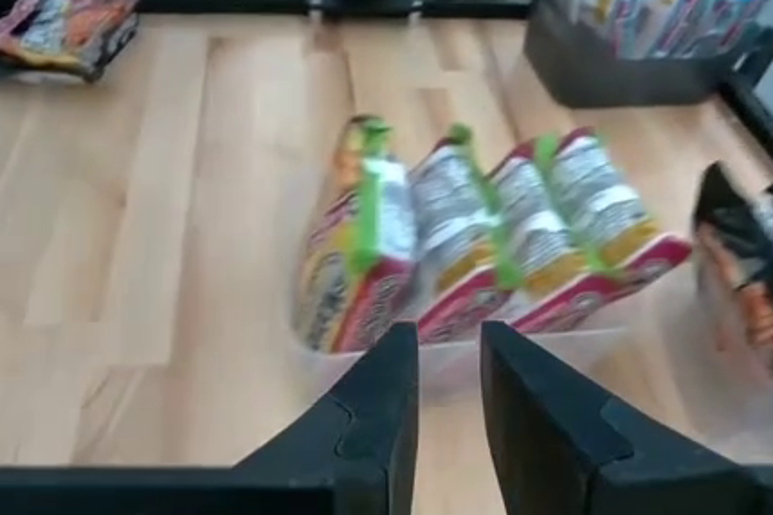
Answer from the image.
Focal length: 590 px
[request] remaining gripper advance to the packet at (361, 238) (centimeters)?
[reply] 15.5
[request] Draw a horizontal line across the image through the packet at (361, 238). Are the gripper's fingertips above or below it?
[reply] below
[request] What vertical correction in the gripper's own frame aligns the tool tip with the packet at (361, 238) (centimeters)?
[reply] down 3.5
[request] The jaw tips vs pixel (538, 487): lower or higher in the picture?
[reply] higher
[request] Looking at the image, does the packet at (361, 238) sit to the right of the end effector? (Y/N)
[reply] N
